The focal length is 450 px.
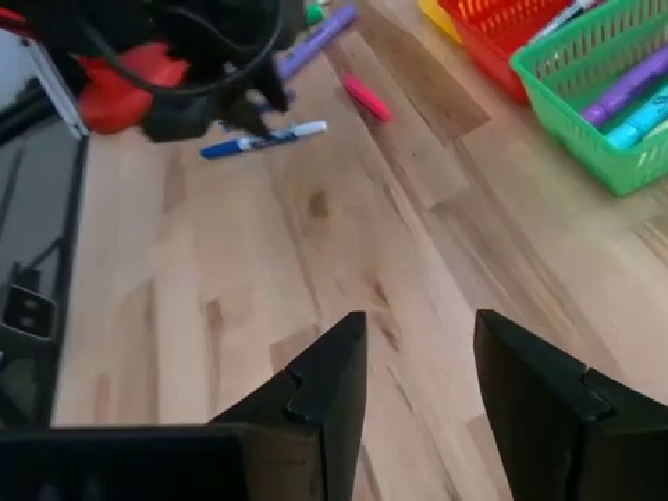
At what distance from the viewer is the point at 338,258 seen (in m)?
0.330

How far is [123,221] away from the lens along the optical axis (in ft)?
1.554

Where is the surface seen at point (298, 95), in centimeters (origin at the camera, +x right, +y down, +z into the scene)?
(-3.5, -16.0, 46.9)

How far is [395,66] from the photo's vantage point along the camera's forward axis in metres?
0.429

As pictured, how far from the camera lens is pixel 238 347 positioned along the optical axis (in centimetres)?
32.6

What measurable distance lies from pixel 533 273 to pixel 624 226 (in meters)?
0.060

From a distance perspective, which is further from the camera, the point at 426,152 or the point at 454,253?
the point at 426,152

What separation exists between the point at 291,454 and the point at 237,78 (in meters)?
0.335

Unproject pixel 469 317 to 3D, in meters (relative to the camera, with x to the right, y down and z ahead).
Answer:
(0.081, 0.040, 0.262)

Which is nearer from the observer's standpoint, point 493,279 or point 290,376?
point 290,376

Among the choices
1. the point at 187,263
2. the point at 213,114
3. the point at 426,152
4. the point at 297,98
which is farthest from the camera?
the point at 297,98

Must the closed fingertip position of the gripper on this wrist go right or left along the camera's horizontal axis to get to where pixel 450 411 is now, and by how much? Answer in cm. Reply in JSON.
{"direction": "right", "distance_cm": 4.1}

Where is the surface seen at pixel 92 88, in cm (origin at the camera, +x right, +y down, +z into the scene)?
(-31.3, -21.2, 61.9)

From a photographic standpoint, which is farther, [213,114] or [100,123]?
[100,123]

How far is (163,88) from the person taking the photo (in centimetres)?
32.1

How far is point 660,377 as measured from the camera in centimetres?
20.2

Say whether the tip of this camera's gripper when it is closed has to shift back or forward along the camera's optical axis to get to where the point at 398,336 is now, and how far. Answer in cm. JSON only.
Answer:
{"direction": "forward", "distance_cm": 16.9}

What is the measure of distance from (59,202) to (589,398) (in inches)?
23.89

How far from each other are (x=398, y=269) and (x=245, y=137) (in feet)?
0.784

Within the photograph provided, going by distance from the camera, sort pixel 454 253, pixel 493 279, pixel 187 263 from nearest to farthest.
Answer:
pixel 493 279
pixel 454 253
pixel 187 263

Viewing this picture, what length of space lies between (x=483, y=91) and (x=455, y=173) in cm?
8.9

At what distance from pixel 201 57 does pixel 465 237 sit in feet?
0.750

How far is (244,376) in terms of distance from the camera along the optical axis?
310 mm

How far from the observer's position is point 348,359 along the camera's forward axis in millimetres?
78

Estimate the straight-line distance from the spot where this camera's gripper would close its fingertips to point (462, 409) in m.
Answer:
0.153

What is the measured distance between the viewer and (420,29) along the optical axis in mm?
443

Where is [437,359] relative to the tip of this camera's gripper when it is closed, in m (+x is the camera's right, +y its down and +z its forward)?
(0.038, 0.045, 0.150)
